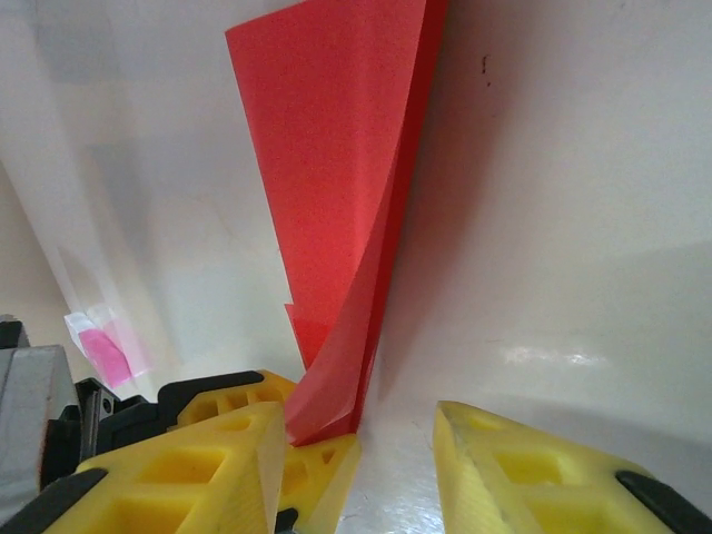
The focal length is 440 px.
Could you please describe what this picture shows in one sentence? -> A folded red sheet that looks like paper stands out against a glossy whitish surface, with yellow gripper fingers at the bottom of the view and a small pink and white item off to the left.
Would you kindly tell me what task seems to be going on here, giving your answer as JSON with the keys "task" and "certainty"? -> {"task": "handling or folding a red sheet that looks like paper with a gripper", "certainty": "moderate"}
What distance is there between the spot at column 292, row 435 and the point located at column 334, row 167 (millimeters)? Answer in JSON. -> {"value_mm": 98}
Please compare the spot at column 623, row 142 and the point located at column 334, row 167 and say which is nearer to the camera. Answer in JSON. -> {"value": "spot at column 623, row 142"}
